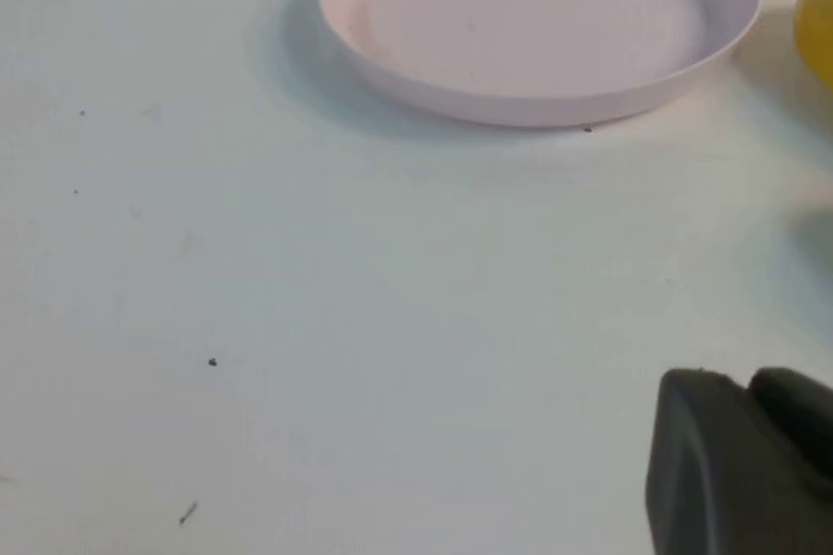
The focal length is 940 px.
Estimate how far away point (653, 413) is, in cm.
26.1
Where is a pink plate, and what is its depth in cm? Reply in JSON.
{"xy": [530, 10], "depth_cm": 42.1}
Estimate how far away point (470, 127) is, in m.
0.365
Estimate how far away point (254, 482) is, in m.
0.255
